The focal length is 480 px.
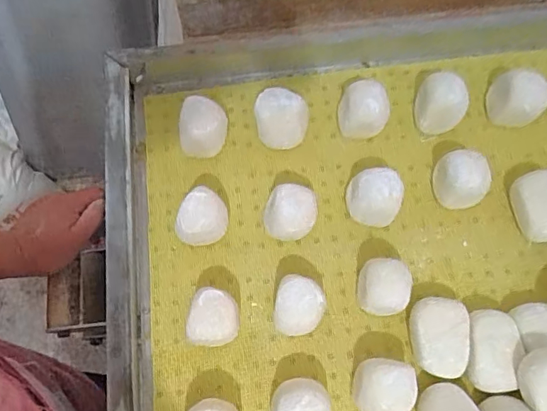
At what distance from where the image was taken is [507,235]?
54.2 centimetres

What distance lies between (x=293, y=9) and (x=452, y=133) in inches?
10.43

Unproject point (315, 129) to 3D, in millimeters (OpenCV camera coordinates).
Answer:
(50, -92, 592)

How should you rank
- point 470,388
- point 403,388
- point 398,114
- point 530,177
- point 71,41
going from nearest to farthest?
point 403,388, point 470,388, point 530,177, point 398,114, point 71,41

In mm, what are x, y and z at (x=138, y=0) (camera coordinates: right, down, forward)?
(-300, -453, 1073)

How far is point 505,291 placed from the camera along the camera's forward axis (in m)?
0.523

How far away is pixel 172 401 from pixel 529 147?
0.487 m

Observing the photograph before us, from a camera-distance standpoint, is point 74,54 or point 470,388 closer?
point 470,388

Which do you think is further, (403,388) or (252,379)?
(252,379)

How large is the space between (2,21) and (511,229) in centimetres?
116.2

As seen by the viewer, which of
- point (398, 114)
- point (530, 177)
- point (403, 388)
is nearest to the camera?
point (403, 388)

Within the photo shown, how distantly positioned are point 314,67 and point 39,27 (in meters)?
0.827

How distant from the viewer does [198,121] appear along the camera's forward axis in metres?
0.514

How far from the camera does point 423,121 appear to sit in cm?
56.2

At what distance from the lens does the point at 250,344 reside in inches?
19.80

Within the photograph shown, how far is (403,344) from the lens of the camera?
50.9 cm

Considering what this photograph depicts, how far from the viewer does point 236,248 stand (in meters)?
0.536

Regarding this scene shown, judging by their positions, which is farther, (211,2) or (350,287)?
(211,2)

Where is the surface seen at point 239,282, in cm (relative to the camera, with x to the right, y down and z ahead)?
(-3.7, 8.4, 52.4)

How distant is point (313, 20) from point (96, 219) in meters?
0.399

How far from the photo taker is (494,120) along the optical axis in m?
0.567

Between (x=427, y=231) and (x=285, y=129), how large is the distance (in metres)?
0.193

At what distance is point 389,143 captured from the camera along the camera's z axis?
584mm
